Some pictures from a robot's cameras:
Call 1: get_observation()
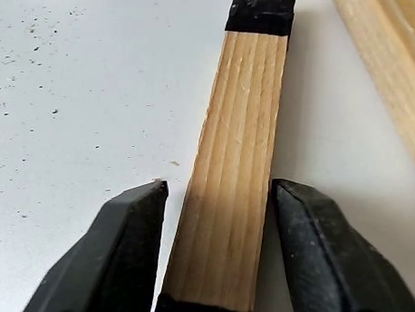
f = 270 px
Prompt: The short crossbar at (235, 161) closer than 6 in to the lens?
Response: yes

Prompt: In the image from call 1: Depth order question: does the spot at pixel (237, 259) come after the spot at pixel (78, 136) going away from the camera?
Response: no

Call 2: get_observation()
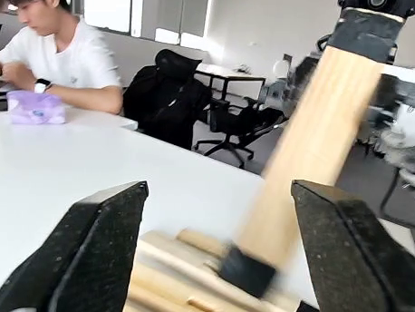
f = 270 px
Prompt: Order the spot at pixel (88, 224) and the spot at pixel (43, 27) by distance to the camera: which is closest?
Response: spot at pixel (88, 224)

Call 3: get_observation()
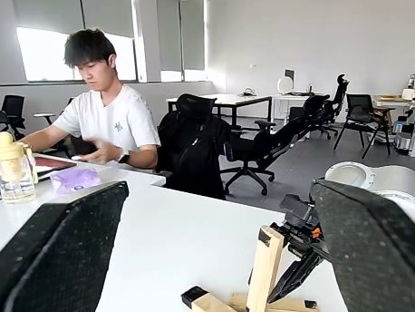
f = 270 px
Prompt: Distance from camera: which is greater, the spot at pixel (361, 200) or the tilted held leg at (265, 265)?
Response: tilted held leg at (265, 265)

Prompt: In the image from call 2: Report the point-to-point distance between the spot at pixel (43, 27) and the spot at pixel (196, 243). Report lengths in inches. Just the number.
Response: 37.4

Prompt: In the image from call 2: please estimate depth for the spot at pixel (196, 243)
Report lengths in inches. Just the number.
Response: 14.9

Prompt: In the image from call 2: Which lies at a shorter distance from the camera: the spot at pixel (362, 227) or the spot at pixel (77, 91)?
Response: spot at pixel (362, 227)

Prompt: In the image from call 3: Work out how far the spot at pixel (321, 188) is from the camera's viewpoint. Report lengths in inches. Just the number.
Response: 3.5

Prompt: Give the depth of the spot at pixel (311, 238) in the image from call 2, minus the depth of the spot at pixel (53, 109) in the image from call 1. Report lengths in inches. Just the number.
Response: -1.9

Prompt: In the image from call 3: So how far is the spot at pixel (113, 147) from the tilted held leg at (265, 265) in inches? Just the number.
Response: 36.1

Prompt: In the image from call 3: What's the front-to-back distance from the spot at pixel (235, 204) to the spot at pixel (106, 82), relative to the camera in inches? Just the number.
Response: 16.7

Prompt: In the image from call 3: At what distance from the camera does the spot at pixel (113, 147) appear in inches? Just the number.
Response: 43.4

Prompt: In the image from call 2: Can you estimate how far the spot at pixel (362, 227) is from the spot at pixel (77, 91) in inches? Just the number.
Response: 38.6

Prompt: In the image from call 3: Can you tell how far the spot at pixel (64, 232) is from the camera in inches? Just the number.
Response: 2.5

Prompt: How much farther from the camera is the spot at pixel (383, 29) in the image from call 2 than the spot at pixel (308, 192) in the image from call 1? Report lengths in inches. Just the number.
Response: 4.2

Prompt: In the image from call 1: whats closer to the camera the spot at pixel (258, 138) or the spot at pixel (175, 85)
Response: spot at pixel (258, 138)

